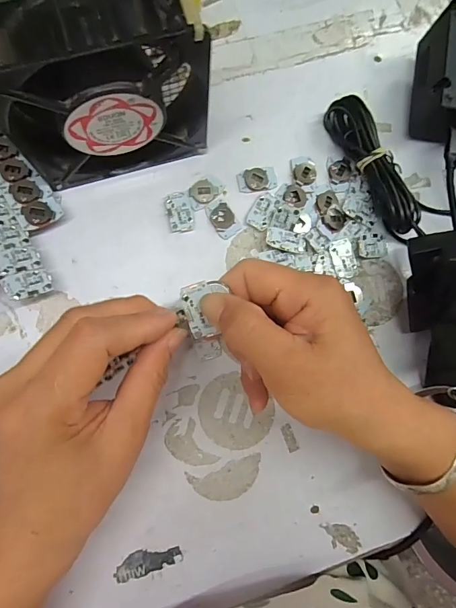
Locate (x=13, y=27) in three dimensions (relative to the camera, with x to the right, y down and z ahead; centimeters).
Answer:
(-10.4, -13.4, 18.8)

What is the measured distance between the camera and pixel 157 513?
0.27 meters

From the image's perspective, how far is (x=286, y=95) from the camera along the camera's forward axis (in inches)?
12.28

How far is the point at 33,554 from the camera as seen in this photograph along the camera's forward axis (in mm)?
171

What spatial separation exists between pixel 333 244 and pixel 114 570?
0.28 m

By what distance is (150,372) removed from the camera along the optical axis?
196mm

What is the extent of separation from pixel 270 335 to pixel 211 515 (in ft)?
0.53

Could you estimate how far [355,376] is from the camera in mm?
185

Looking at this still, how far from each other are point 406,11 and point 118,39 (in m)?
0.29

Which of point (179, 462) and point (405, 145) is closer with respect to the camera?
point (179, 462)

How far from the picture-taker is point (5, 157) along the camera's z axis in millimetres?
273

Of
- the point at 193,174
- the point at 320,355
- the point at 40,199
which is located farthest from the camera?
the point at 193,174

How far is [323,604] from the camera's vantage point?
213mm

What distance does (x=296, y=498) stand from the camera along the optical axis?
0.905 feet

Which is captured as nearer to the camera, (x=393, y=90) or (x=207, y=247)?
(x=207, y=247)

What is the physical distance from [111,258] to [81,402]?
5.98 inches

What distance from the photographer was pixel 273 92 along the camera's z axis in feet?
1.02

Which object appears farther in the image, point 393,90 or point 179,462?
point 393,90

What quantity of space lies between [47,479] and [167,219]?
0.20 meters

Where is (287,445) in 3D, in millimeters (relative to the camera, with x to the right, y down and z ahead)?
(43, 103, 280)

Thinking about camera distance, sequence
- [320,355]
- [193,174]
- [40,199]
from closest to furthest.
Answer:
[320,355] → [40,199] → [193,174]

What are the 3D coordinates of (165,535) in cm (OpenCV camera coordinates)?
(-4.3, 16.0, 26.7)

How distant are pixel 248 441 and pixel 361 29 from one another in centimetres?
35.1
